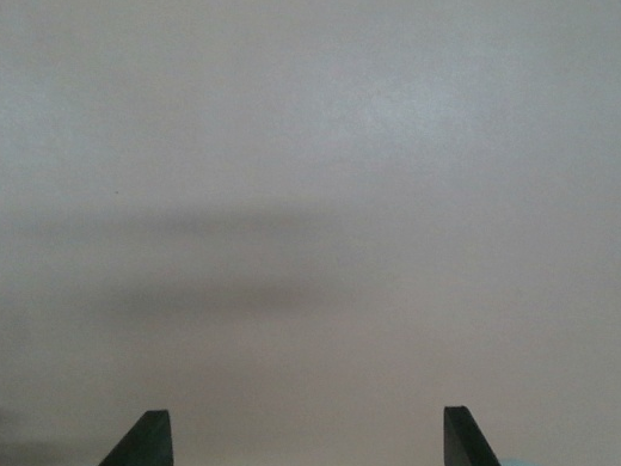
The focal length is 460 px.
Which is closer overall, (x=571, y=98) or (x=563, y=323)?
(x=571, y=98)

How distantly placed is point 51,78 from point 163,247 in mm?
239

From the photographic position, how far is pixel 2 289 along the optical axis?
621 millimetres

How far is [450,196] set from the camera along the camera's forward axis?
0.581 meters

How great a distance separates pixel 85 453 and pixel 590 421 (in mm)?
719

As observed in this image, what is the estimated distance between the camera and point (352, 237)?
0.594m

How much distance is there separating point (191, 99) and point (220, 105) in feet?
0.115

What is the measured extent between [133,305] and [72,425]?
0.201 m

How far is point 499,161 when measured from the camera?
0.571 metres

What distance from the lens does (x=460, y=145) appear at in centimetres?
57.0

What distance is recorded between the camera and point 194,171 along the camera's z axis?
0.587 meters

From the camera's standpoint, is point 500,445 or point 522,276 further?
point 500,445

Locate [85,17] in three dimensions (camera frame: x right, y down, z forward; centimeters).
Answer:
(-26.2, -25.2, 56.2)

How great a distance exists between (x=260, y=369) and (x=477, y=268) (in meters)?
0.320

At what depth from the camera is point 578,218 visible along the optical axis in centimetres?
57.9

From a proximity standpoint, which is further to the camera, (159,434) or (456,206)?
(456,206)

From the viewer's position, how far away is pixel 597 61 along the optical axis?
0.546 meters

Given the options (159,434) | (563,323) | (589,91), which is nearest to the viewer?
(159,434)

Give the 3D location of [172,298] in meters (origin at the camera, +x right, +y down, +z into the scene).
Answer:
(-0.179, 0.086, 0.615)

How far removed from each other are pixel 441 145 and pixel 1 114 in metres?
0.537

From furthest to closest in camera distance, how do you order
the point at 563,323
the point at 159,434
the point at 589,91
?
the point at 563,323
the point at 589,91
the point at 159,434

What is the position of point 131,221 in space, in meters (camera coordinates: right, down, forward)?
(-0.225, -0.014, 0.600)

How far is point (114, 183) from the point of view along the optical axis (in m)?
0.593
